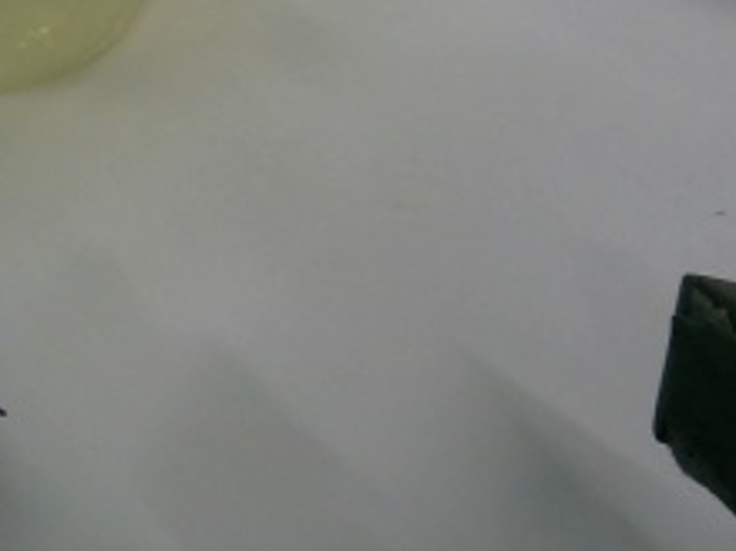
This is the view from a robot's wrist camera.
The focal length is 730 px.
Q: Between the surface at (x=223, y=451) and the surface at (x=119, y=8), what's closest to the camera?
A: The surface at (x=223, y=451) sits closer.
Q: I'd like the distance from the camera to the surface at (x=267, y=361). (Unit: centimeters)
A: 12.9 centimetres, roughly.
Q: I'd like the distance from the camera to the surface at (x=630, y=1). (Unit: centimeters)
A: I'd say 17.2 centimetres.
Q: I'm checking: the surface at (x=411, y=408) further than 9 centimetres from the camera? Answer yes or no.
A: Yes
Q: Camera distance of the surface at (x=670, y=203), in centimeters?
A: It's 14.8 centimetres away.
Q: How far away does the surface at (x=95, y=488) sit from the point where this was shot, in centimeters?
A: Roughly 11.7 centimetres from the viewpoint.
